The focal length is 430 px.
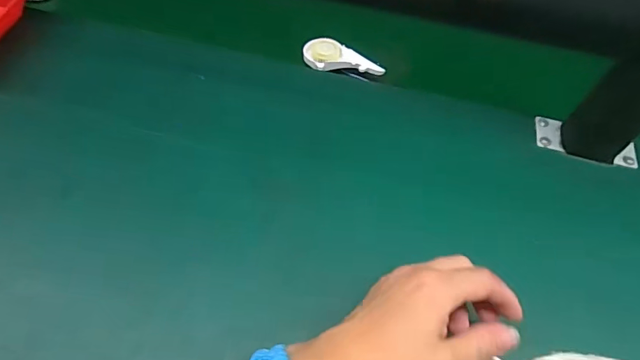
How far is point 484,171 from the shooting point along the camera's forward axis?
0.44m

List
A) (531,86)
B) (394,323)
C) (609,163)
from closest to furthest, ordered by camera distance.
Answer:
(394,323), (609,163), (531,86)

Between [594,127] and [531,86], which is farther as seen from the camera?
[531,86]

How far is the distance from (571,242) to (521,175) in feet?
0.25

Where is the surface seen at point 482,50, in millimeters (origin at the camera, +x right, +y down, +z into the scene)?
(203, -161, 542)

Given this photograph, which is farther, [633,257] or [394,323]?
[633,257]

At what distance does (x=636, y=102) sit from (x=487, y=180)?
5.38 inches

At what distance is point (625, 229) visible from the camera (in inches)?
16.26

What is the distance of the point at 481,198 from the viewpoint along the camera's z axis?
43.3cm

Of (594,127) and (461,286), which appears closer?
(461,286)

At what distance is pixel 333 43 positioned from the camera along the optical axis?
488 mm

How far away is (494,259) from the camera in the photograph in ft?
1.37

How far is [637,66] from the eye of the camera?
1.127ft

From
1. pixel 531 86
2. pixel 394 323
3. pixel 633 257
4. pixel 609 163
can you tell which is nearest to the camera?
pixel 394 323

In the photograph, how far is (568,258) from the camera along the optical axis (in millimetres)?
402

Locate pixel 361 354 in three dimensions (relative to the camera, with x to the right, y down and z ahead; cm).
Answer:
(2.4, 10.2, 25.3)

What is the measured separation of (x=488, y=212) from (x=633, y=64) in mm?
171

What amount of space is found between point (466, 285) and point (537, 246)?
18.2 cm

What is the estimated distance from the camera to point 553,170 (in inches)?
16.99

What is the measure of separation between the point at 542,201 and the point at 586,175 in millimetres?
58

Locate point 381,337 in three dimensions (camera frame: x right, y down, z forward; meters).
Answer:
(0.036, 0.093, 0.256)

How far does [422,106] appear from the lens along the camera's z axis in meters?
0.45

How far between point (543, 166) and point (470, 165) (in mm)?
71
